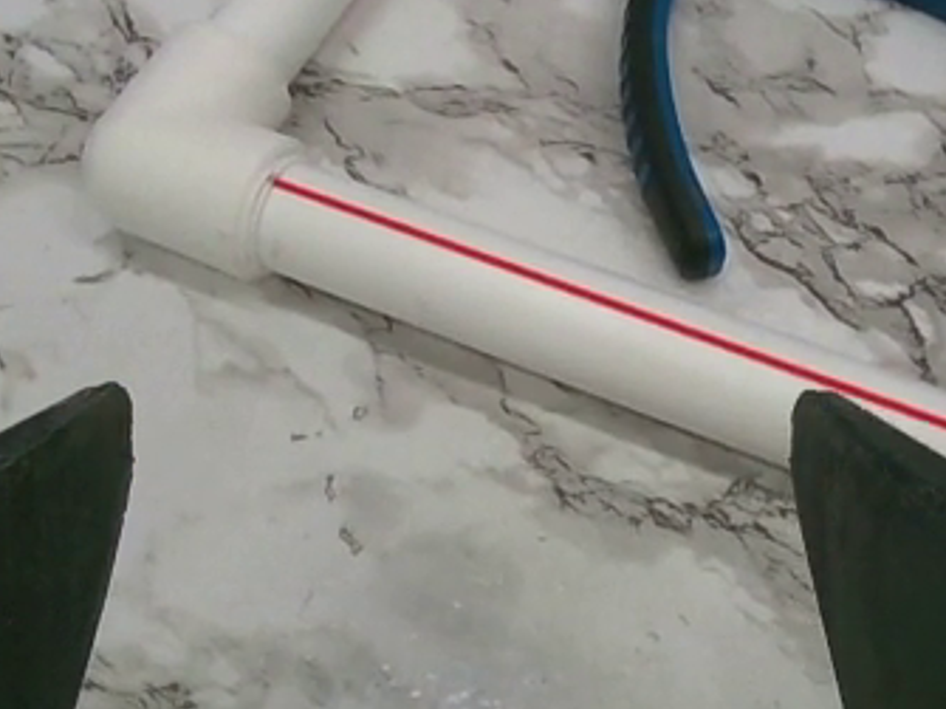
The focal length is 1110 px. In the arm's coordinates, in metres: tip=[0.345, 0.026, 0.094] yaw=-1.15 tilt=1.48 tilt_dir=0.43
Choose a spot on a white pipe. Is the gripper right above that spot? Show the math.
White pipe: at (715, 377)
Where the gripper would land: (480, 610)
Error right in the picture: about 0.046 m
Error up in the picture: about 0.036 m
Picture right, in the arm's axes = (cos(yaw), sin(yaw)) = (cos(-1.15), sin(-1.15)) = (0.408, -0.913)
Picture up, in the arm's axes = (-sin(yaw), cos(yaw)) = (0.913, 0.408)
Move = error right * picture right + error up * picture up = 0.046 * (0.408, -0.913) + 0.036 * (0.913, 0.408) = (0.052, -0.027) m
Goal = tip + move = (0.345, 0.026) + (0.052, -0.027) = (0.397, -0.001) m
Distance to move = sqrt(0.052^2 + (-0.027)^2) = 0.059 m
Lined up (within 0.02 m)? 0.059 >= 0.02, so no
